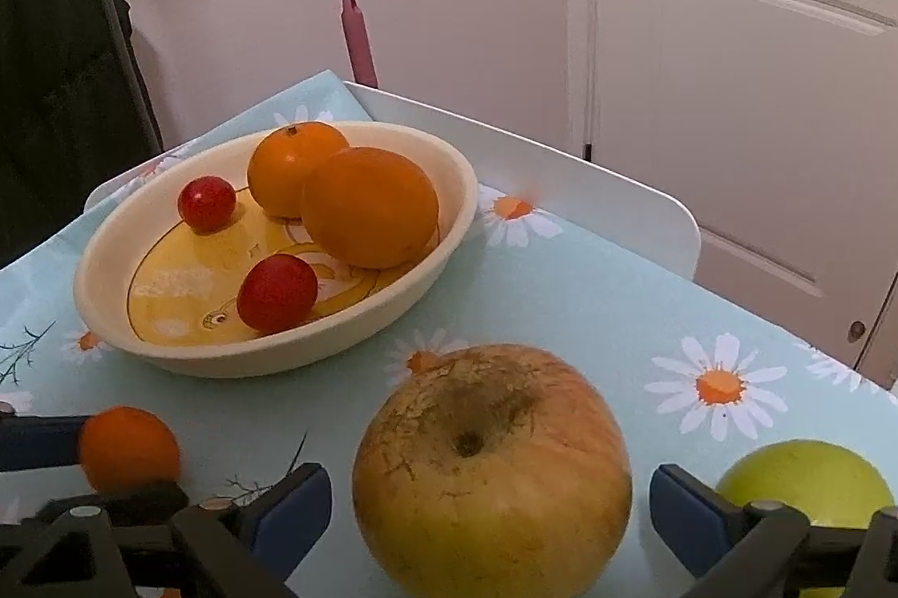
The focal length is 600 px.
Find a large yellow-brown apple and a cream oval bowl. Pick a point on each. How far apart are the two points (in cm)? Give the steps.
Large yellow-brown apple: at (491, 480), depth ≈ 11.6 cm
Cream oval bowl: at (102, 312), depth ≈ 22.7 cm
Offset in the image plane ≈ 17.5 cm
Depth offset = 22.7 - 11.6 = 11.1 cm
Total distance = sqrt(offset in the image plane^2 + depth offset^2) = sqrt(17.5^2 + 11.1^2) = 20.7 cm
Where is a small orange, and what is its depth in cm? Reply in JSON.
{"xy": [130, 446], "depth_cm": 16.4}
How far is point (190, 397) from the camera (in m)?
0.227
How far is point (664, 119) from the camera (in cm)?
117.8
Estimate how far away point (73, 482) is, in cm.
19.3
